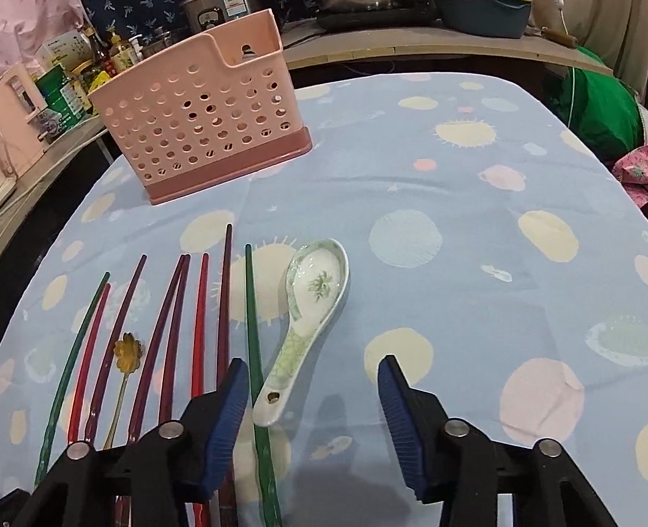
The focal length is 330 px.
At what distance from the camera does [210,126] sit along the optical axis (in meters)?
0.27

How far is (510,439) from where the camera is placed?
0.12 m

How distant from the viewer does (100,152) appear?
56.7 centimetres

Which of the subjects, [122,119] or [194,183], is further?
[194,183]

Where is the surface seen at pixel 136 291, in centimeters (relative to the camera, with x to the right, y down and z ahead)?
(-15.2, 2.1, 23.5)

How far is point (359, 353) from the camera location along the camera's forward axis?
0.17 metres

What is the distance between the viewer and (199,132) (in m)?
0.27

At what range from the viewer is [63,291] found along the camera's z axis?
0.27 meters

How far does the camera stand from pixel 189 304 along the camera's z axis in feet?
0.70

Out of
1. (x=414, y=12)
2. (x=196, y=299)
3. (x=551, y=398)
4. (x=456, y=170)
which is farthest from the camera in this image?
(x=414, y=12)

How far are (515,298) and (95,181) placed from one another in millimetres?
753

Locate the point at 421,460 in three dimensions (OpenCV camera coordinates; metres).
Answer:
(0.024, 0.047, 0.067)

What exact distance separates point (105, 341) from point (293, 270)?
0.16 metres

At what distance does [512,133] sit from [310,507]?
0.35m

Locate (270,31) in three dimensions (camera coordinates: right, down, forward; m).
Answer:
(-0.049, -0.227, 0.258)

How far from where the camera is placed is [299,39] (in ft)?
2.07

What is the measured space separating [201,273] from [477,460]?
8.32 inches

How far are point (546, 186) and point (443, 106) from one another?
170mm

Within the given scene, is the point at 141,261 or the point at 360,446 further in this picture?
the point at 141,261

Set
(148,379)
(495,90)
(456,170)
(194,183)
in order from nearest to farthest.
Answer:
(148,379)
(456,170)
(194,183)
(495,90)

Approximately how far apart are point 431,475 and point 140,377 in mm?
190

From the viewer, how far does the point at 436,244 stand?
199 mm

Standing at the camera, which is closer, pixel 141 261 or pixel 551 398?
pixel 551 398
